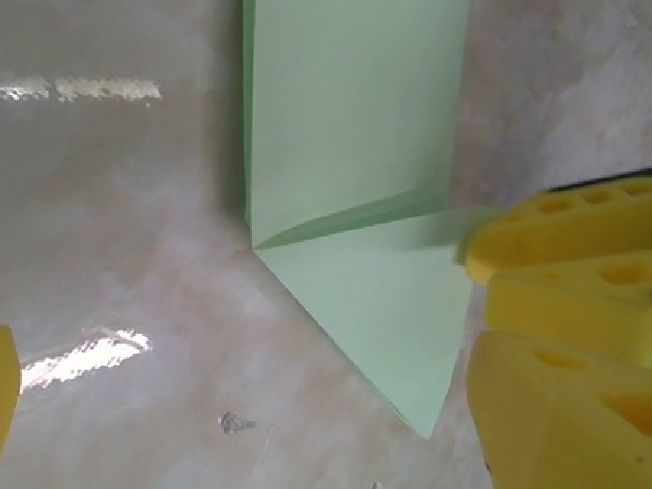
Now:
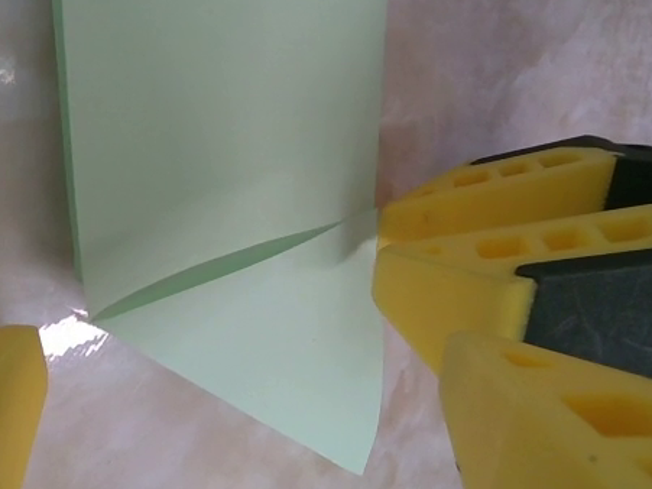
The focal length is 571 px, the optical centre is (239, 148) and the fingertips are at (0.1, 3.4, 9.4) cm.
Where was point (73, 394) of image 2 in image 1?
[226, 320]
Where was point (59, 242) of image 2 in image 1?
[226, 196]
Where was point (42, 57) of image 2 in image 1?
[225, 42]
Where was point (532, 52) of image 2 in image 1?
[575, 72]
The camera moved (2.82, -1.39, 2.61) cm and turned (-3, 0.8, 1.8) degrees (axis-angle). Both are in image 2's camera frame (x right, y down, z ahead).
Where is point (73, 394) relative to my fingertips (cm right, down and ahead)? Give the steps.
In image 1: (226, 320)
Lens distortion: small
Without the rotation = (226, 320) rotated by (3, -0.8, -1.8) degrees = (223, 288)
Shift in x = 223 − 73 = 150 px
Pixels from centre = 223 − 239 = -16 px
Depth = (focal length × move right − pixels from centre × move ahead) ÷ shift = (571 × 2.82 − (-16) × 2.61) ÷ 150 = (1610.22 − (-41.76)) ÷ 150 = 1651.98 ÷ 150 = 11.0 cm
Right of the camera = (x − centre x) × depth ÷ focal length = (73 − 239) × 11.0 ÷ 571 = -3.2 cm
Down from the camera = (y − centre y) × depth ÷ focal length = (394 − 148) × 11.0 ÷ 571 = 4.7 cm
Offset = (right, down, depth) − fingertips = (-3.2, 4.7, 11.0) − (0.1, 3.4, 9.4) = (-3.3, 1.3, 1.6) cm
Between the fingers? no
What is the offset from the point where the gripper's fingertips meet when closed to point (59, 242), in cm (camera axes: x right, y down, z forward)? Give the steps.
In image 1: (226, 196)
Lens distortion: small
Without the rotation = (226, 196) rotated by (3, -0.8, -1.8) degrees = (219, 167)
Shift in x = 219 − 59 = 160 px
Pixels from centre = 219 − 239 = -20 px
Depth = (focal length × move right − pixels from centre × move ahead) ÷ shift = (571 × 2.82 − (-20) × 2.61) ÷ 160 = (1610.22 − (-52.2)) ÷ 160 = 1662.42 ÷ 160 = 10.4 cm
Right of the camera = (x − centre x) × depth ÷ focal length = (59 − 239) × 10.4 ÷ 571 = -3.3 cm
Down from the camera = (y − centre y) × depth ÷ focal length = (242 − 148) × 10.4 ÷ 571 = 1.7 cm
Offset = (right, down, depth) − fingertips = (-3.3, 1.7, 10.4) − (0.1, 3.4, 9.4) = (-3.4, -1.7, 1.0) cm
Between the fingers? no
